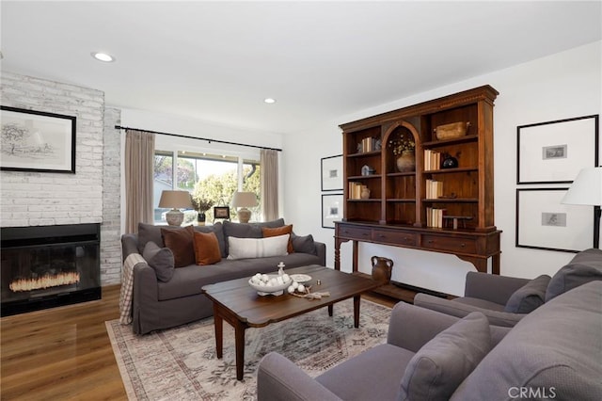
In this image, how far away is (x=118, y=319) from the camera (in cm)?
293

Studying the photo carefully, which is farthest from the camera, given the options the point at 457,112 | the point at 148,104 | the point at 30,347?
the point at 148,104

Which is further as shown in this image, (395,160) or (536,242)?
(395,160)

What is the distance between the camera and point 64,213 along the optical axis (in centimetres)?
338

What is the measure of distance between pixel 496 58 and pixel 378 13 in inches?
57.1

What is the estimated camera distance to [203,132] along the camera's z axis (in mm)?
4934

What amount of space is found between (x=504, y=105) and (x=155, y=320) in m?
3.98

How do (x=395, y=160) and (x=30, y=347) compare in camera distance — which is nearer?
(x=30, y=347)

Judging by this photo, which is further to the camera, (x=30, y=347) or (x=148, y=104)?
(x=148, y=104)

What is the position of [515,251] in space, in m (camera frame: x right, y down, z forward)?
(2.15, 0.51, 2.87)

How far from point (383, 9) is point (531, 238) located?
8.12 ft

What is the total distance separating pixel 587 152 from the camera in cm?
246

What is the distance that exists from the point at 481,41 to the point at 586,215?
5.70 feet

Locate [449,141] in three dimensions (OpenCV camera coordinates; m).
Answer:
(1.60, -0.64, 3.11)

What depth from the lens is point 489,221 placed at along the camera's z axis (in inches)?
115

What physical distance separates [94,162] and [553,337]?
437 cm

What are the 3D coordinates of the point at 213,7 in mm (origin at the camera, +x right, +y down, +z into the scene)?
(-605, -1344, 2000)

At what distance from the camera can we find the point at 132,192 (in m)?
4.14

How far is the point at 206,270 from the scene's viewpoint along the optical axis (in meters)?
3.04

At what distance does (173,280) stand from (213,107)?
2533mm

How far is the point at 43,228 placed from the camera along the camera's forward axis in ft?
10.5

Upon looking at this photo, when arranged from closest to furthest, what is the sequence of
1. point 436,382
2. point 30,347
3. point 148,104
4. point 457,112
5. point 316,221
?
point 436,382 → point 30,347 → point 457,112 → point 148,104 → point 316,221

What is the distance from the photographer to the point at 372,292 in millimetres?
3760
